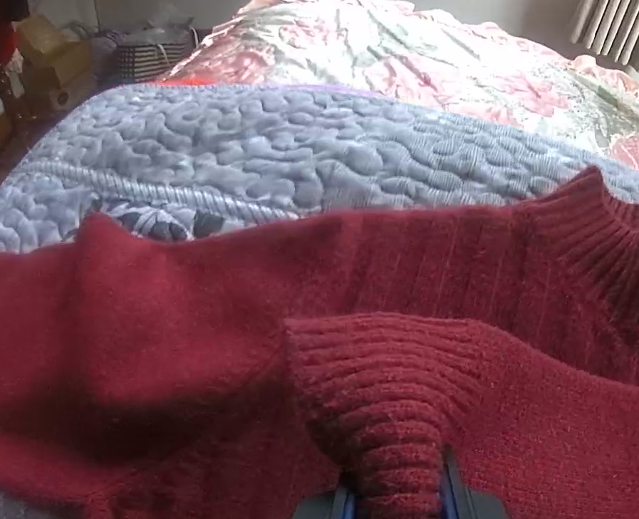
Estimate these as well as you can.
[INFO] distant one of point (152, 273), the red sweater at (541, 447): Point (152, 273).
[INFO] camera range to point (44, 354): 198 mm.
[INFO] point (373, 298) z distance from camera: 206 mm.
[INFO] sensor-to-point (323, 278) distance: 215 mm.
[INFO] measured distance point (481, 413) to the red sweater at (541, 447): 28 mm.
[INFO] camera-to-point (481, 413) distance: 137 mm.
